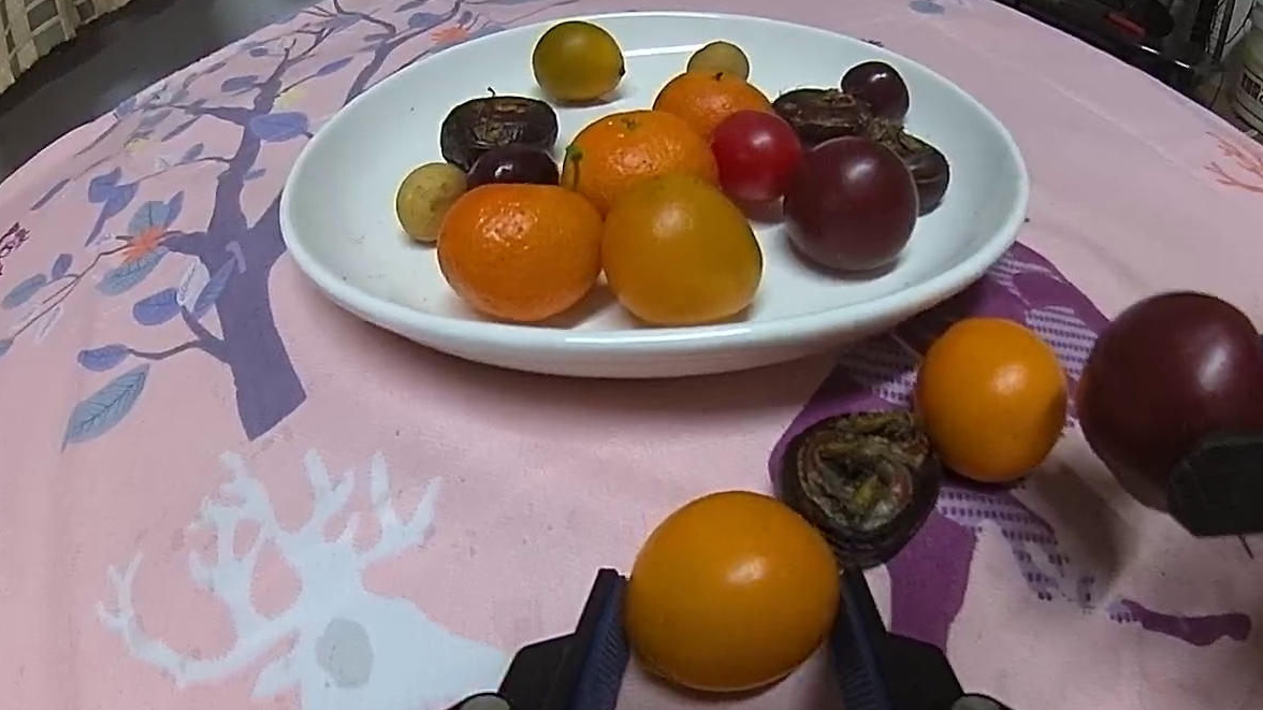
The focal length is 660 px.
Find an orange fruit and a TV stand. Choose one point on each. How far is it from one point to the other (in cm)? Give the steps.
Orange fruit: at (732, 591), depth: about 10.2 cm
TV stand: at (1188, 10), depth: about 88.4 cm
Offset in the image plane: about 126.5 cm
Depth offset = 88.4 - 10.2 = 78.2 cm
Distance = sqrt(offset in the image plane^2 + depth offset^2) = sqrt(126.5^2 + 78.2^2) = 148.7 cm
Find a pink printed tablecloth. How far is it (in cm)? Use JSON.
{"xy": [201, 472], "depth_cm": 14.0}
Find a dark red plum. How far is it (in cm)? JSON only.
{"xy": [1173, 380], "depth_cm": 9.1}
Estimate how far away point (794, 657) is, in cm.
10.6
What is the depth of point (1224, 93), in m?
0.99
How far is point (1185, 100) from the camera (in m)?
0.35
